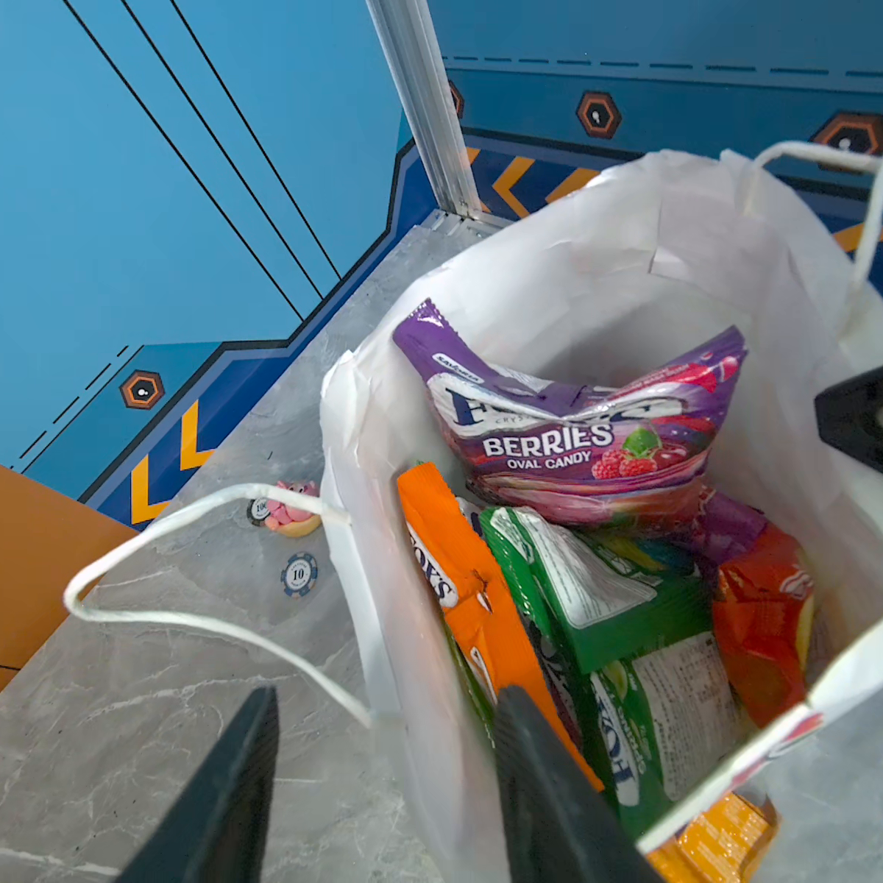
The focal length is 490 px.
If the camera were rotated 180 degrees about its viewing axis, would the purple packet at pixel column 577, row 427 appear to the left of the gripper?
(a) yes
(b) no
a
If the paper bag at pixel column 614, row 252 were knocked straight sideways toward the closer of the photo's left and right edges, which edge would it head for, left or right?
(a) left
(b) right
b
Swinging the camera right or left: which one points it more at the paper bag at pixel column 614, row 252?
(a) left
(b) right
b
